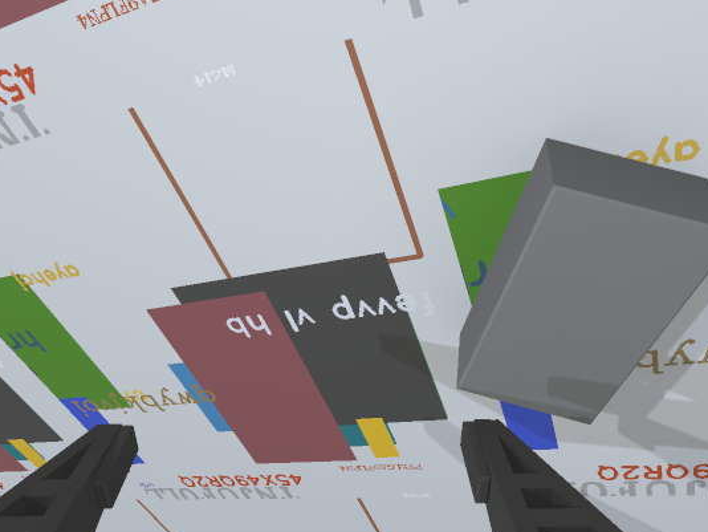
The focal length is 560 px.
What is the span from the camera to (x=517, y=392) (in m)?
0.14

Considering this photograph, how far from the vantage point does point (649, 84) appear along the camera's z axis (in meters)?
0.11

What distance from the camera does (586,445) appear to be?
185 millimetres

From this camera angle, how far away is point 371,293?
162mm

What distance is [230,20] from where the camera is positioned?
121 mm

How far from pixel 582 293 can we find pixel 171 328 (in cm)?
13.0

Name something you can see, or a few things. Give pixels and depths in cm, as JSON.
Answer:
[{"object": "block", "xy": [588, 279], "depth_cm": 11.9}]

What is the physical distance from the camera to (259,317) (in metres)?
0.18

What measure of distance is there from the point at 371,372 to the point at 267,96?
0.309 ft

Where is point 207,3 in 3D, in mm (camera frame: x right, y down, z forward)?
(-31, -56, 120)

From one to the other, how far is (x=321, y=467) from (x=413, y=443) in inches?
1.71

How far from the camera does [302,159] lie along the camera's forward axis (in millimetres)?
139

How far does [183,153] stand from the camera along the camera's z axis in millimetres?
145

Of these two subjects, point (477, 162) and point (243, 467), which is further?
point (243, 467)

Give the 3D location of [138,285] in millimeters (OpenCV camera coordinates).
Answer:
(-68, 6, 179)

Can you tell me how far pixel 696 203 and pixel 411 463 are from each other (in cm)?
13.9

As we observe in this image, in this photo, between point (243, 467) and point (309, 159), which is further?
point (243, 467)

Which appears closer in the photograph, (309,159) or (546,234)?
(546,234)
